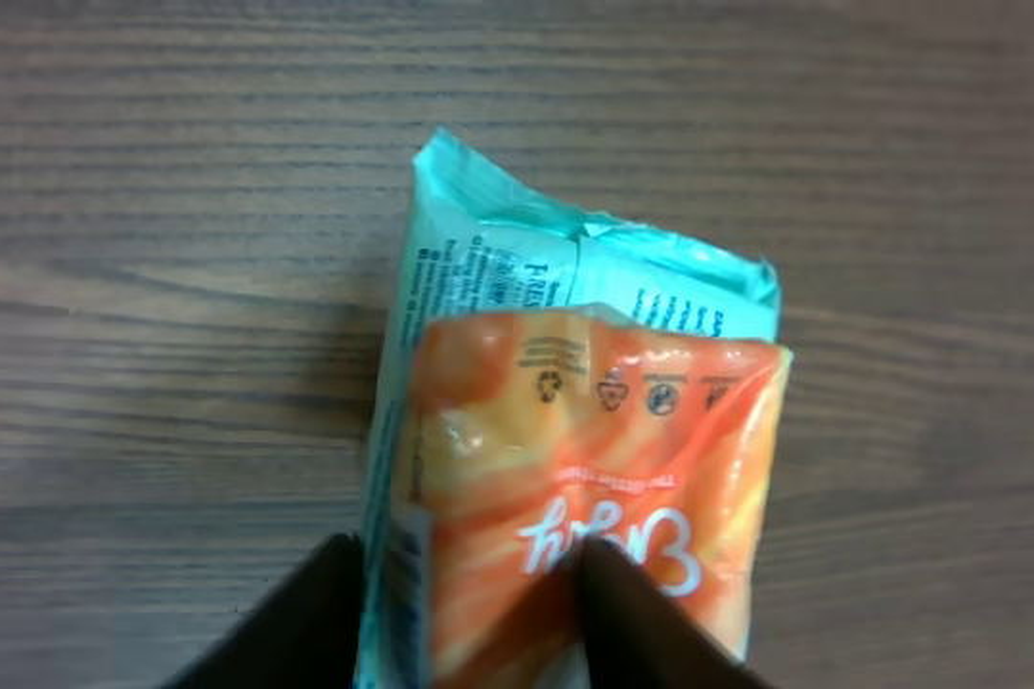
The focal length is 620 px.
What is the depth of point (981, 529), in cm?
26.5
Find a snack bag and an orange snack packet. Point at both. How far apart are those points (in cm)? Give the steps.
Snack bag: at (510, 251), depth ≈ 10.0 cm
Orange snack packet: at (590, 423), depth ≈ 8.5 cm
Gap in the image plane ≈ 2.8 cm
Depth gap = 10.0 - 8.5 = 1.5 cm
Straight-line distance = √(gap in the image plane² + depth gap²) = √(2.8² + 1.5²) = 3.2 cm
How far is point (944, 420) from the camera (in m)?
0.260
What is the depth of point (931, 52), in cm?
25.9
